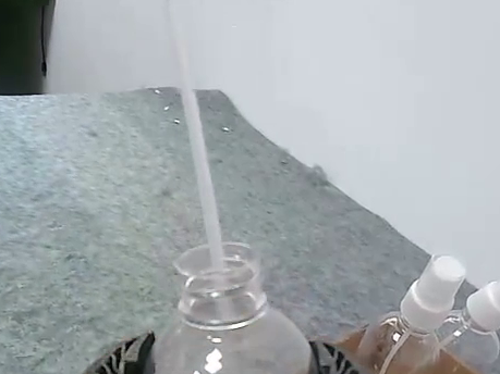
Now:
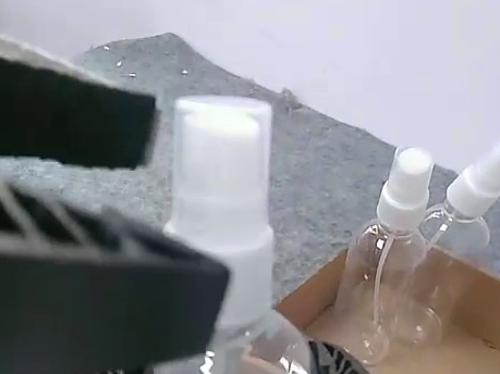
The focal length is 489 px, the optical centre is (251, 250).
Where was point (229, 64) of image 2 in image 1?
[268, 131]
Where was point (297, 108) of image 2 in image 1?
[325, 185]
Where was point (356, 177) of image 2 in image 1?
[370, 263]
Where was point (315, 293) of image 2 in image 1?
hidden
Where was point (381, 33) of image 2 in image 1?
[418, 136]
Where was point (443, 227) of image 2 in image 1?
[457, 333]
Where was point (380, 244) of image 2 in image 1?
[396, 337]
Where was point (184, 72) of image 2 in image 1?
[225, 129]
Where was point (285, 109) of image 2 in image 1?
[314, 183]
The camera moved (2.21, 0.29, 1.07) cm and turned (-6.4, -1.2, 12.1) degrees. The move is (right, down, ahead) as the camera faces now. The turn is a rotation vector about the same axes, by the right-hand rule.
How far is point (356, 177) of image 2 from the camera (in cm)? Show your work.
Match in image 1: (370, 263)
Lens distortion: small
With the camera's turn undone = (370, 263) rotated by (6.4, 1.2, -12.1) degrees = (376, 182)
Disparity in x = 376 - 356 = 20 px
Pixels from centre = 376 - 251 = 125 px
Depth = (focal length × move right - pixels from centre × move ahead) / disparity = (489 × 2.21 - 125 × 1.07) / 20 = (1080.69 - 133.75) / 20 = 946.94 / 20 = 47.3 cm
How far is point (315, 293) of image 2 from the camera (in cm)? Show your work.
Match in image 1: hidden, so can't triangulate
Depth ≈ 32.7 cm
